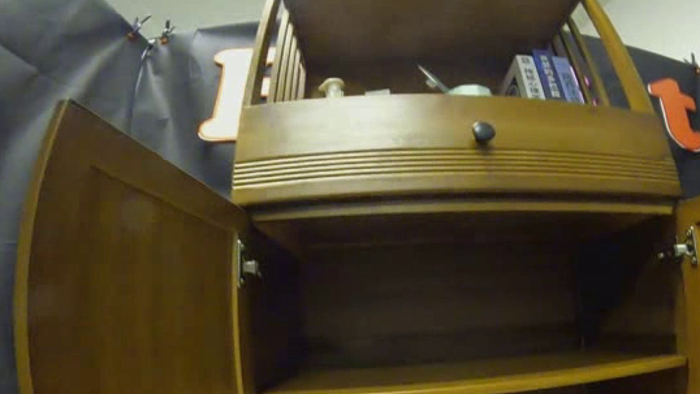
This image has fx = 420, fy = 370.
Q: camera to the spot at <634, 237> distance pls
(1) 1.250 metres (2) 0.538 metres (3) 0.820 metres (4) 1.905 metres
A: (2)
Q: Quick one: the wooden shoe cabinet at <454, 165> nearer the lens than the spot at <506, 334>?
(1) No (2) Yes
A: (2)
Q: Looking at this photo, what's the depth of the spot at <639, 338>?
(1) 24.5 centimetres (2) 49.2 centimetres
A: (2)
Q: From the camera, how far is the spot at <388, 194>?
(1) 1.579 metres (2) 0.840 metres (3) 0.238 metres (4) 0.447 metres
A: (4)
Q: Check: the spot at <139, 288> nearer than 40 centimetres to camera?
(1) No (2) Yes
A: (2)
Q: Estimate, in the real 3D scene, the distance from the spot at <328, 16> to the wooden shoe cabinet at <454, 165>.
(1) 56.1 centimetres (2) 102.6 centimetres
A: (1)
